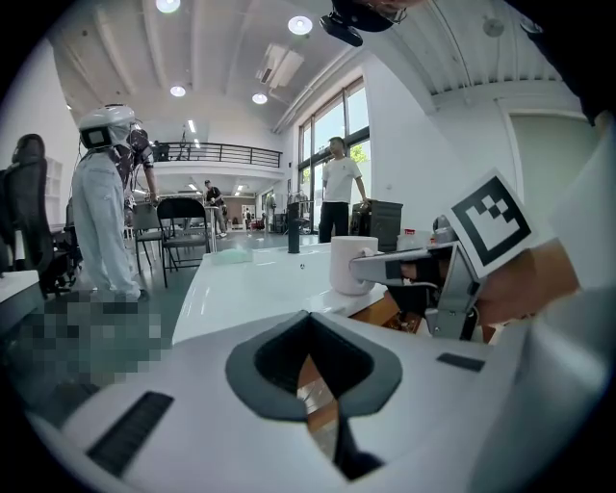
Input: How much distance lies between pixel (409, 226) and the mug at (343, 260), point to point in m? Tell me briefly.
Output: Pixel (409, 226) and the mug at (343, 260) are 2.38 meters apart.
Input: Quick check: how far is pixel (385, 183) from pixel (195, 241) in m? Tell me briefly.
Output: Going straight from pixel (385, 183) to pixel (195, 241) covers 2.82 meters.
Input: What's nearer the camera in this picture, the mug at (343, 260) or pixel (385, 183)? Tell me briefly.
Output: For the mug at (343, 260) versus pixel (385, 183), closer to the camera is the mug at (343, 260).
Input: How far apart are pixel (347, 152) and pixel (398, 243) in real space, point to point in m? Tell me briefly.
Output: The real-world distance between pixel (347, 152) and pixel (398, 243) is approximately 2.88 meters.
